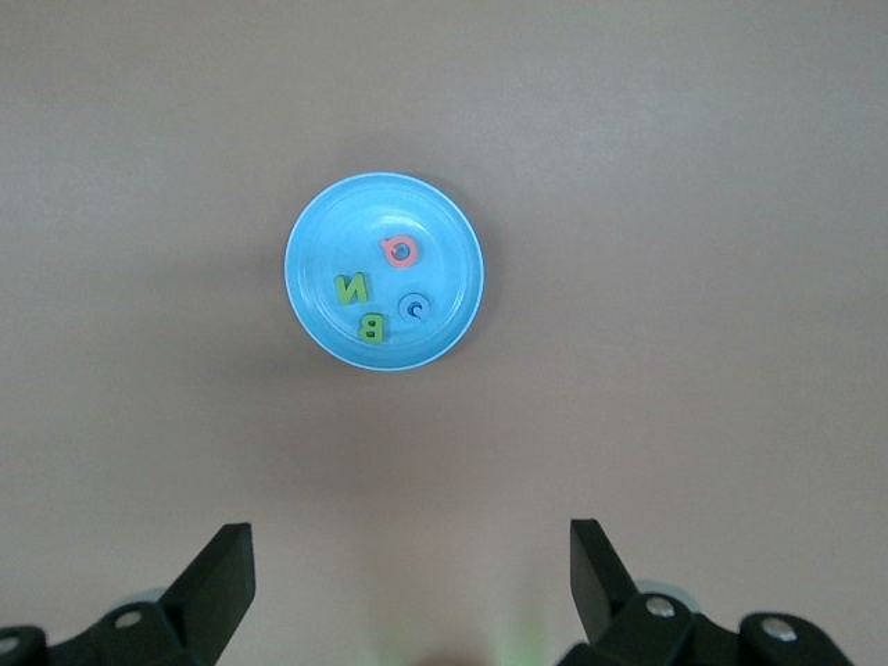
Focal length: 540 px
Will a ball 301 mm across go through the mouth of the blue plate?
no
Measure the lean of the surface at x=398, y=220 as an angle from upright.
roughly 88°
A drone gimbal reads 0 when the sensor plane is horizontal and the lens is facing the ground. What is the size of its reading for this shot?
roughly 16°
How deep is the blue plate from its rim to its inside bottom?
roughly 21 mm
